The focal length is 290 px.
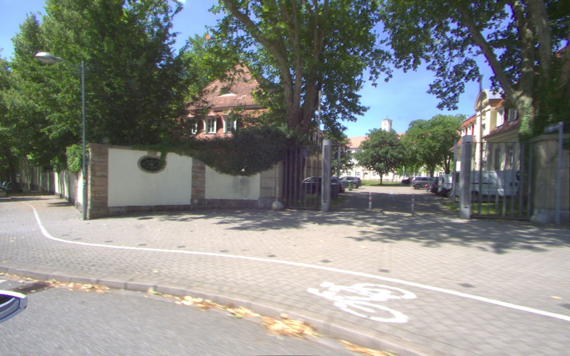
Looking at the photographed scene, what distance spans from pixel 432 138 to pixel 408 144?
13.8 ft

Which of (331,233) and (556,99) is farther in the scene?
(556,99)

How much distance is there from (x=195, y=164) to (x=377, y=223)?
8.35 meters

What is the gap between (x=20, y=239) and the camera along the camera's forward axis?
7.31 metres

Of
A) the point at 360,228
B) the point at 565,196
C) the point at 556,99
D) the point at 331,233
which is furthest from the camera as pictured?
the point at 556,99

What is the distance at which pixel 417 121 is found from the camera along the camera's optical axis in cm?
5676

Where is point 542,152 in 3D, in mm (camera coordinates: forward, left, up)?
(9900, -8736, 999)

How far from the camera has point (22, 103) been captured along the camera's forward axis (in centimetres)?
1539

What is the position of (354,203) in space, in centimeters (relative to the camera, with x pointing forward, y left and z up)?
(1709, -406, -113)

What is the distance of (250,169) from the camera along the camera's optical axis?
44.1ft

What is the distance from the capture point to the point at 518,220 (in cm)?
1044

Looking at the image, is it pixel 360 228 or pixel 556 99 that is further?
pixel 556 99

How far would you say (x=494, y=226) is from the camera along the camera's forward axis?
921cm

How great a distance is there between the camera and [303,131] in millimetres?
13545

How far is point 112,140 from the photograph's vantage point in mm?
12837

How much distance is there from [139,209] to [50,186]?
3583 cm

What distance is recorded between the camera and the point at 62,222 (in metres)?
10.6

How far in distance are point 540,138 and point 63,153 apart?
27881 mm

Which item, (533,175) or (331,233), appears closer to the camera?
(331,233)

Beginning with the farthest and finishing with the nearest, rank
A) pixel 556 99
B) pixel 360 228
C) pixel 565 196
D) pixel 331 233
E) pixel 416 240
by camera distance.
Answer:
1. pixel 556 99
2. pixel 565 196
3. pixel 360 228
4. pixel 331 233
5. pixel 416 240

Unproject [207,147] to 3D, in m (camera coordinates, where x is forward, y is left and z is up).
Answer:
(13.56, 3.61, 1.60)

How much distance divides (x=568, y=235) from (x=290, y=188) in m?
11.3

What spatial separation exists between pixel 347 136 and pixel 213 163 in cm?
4820
